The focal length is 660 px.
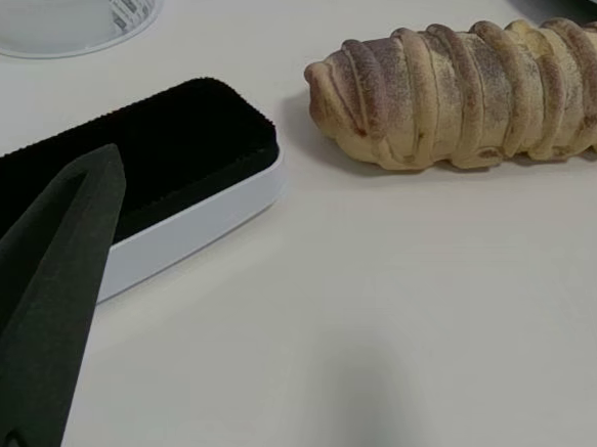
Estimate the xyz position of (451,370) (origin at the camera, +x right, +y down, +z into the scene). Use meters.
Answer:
(0.047, 0.045, 0.203)

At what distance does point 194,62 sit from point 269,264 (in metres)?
0.142

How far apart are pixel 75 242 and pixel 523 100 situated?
194mm

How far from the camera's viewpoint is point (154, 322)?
0.719 feet

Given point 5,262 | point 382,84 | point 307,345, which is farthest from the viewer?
point 382,84

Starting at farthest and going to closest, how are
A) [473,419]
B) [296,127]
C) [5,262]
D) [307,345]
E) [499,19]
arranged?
[499,19] > [296,127] > [307,345] > [473,419] > [5,262]

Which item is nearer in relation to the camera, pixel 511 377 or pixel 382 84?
pixel 511 377

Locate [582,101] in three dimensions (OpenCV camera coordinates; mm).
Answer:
(111, -47, 250)

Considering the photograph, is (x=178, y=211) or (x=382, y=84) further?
(x=382, y=84)

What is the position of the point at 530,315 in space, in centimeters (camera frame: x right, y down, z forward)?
(7.7, 3.1, 21.7)

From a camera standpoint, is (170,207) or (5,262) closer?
(5,262)

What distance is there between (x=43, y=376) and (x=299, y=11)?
1.035 feet

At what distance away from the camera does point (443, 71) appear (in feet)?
0.806

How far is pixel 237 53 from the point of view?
1.108ft

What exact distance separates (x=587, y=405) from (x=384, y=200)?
0.104 metres

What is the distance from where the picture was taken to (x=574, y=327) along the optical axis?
21.3 cm

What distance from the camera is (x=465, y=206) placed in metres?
0.254

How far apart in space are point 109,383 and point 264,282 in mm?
59

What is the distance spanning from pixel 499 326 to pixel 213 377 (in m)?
0.093

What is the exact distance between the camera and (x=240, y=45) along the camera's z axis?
0.343m

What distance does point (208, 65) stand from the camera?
33.1cm

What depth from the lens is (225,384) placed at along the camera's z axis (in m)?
0.202

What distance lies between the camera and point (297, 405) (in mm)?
196
